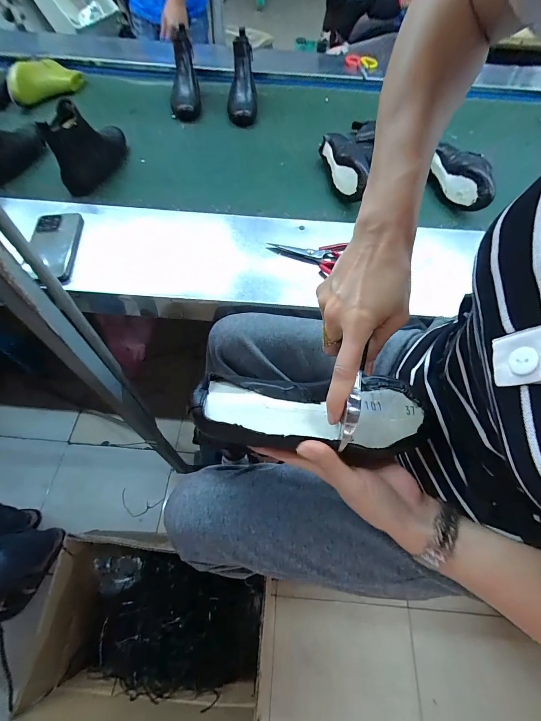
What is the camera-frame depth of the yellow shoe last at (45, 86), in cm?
89.1
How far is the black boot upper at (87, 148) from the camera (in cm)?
70.1
